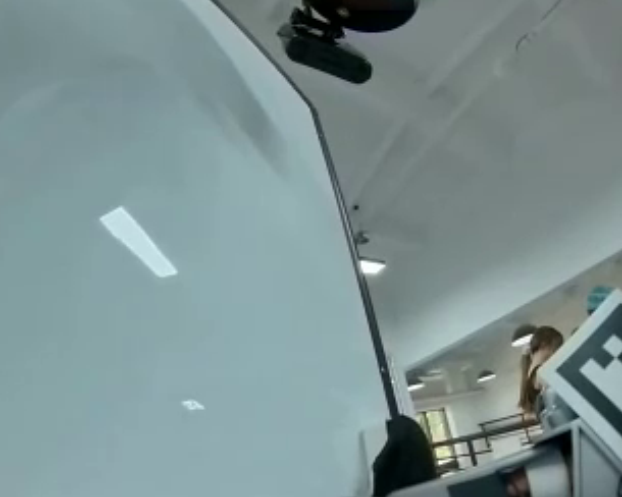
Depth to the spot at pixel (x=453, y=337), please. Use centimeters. About 362.5 centimeters.
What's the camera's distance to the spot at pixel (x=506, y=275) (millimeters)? Roughly 3194 millimeters.
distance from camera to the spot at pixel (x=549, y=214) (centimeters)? That's 286.0 centimeters.
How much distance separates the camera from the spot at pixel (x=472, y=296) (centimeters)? Maybe 351.1 centimeters.
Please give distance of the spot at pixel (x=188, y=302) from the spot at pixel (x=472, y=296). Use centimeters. 398.7 centimeters
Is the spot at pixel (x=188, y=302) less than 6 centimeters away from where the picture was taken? no
